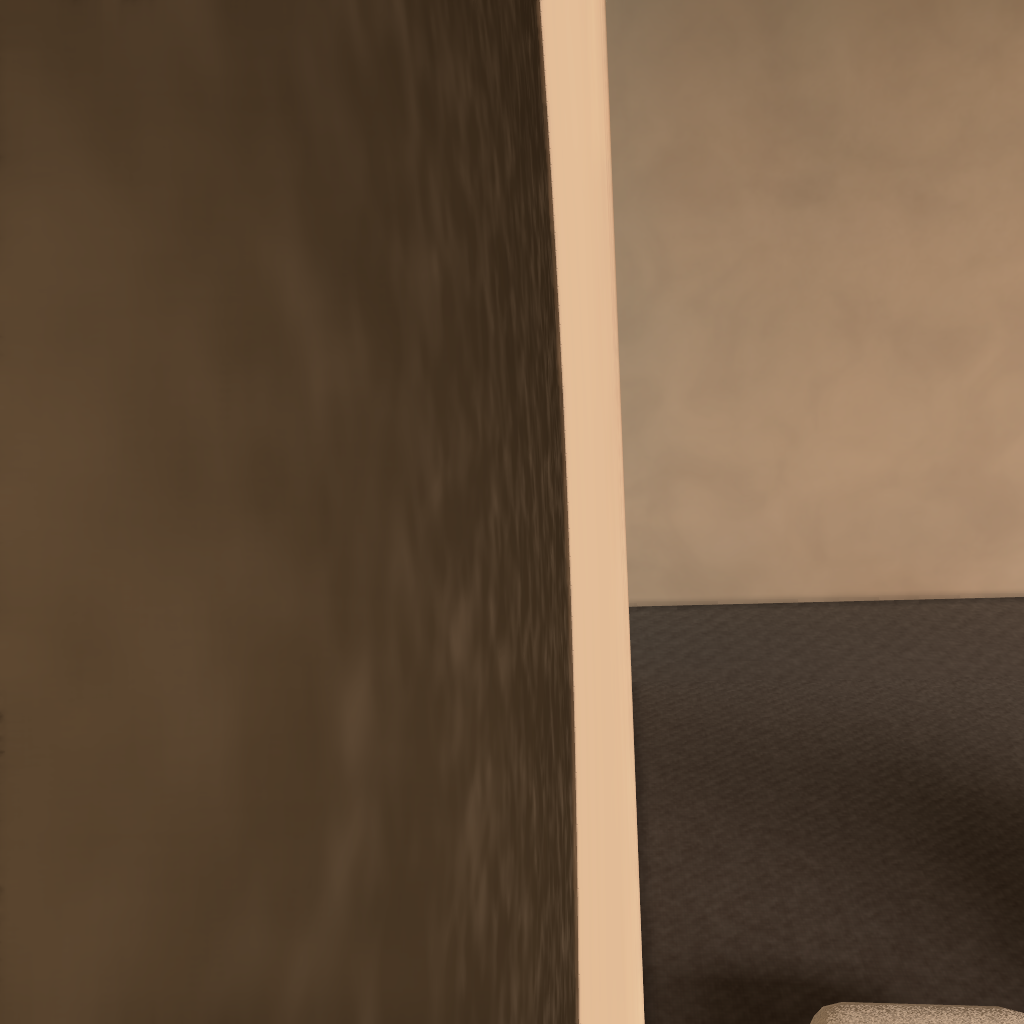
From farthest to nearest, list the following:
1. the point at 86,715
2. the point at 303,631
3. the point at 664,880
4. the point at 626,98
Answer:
1. the point at 626,98
2. the point at 664,880
3. the point at 303,631
4. the point at 86,715

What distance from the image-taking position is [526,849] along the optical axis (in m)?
0.824

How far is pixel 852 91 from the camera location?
10.315 ft

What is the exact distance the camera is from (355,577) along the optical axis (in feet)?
1.111

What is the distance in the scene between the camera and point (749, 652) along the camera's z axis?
352.1 centimetres

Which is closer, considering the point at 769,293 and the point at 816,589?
the point at 769,293

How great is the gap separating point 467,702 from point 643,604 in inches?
136.00

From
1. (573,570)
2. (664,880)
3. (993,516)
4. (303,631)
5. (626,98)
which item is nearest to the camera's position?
(573,570)

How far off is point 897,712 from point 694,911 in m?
1.166

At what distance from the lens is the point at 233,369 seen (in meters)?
0.239

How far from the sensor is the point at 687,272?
342.1 cm

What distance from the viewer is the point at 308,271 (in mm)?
300

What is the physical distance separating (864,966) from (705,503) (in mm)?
1954

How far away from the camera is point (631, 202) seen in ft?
10.992

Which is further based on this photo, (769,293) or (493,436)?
(769,293)

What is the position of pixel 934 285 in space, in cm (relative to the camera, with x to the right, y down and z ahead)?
(156.6, -83.9, 334.8)

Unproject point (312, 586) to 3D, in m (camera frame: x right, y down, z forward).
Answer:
(-0.064, 0.024, 0.292)

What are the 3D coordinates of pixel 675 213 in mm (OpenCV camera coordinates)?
(606, -1107, 3349)

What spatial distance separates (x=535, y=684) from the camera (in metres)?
0.954

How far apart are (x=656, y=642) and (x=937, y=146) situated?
2.085 meters

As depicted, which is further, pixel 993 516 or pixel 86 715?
pixel 993 516

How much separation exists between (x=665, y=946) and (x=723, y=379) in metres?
2.117

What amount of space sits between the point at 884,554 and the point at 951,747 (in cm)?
105.7
